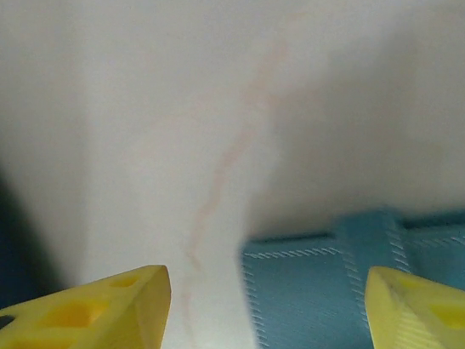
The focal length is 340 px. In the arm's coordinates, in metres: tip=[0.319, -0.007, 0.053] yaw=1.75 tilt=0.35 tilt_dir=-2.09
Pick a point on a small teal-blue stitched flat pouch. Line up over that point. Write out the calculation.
Small teal-blue stitched flat pouch: at (333, 290)
Spot straight below the gripper: (289, 237)
Gap right in the image: about 0.016 m
Gap up in the image: about -0.016 m
Image right, in the arm's axes = (cos(yaw), sin(yaw)) = (cos(1.75), sin(1.75)) = (-0.178, 0.984)
Image up, in the arm's axes = (-sin(yaw), cos(yaw)) = (-0.984, -0.178)
Move = gap right * image right + gap up * image up = 0.016 * (-0.178, 0.984) + (-0.016) * (-0.984, -0.178) = (0.013, 0.019) m
Target = tip + move = (0.319, -0.007) + (0.013, 0.019) = (0.332, 0.012) m
Length of the move = sqrt(0.013^2 + 0.019^2) = 0.023 m
Lined up to begin with (within 0.02 m)? 0.023 >= 0.02, so no
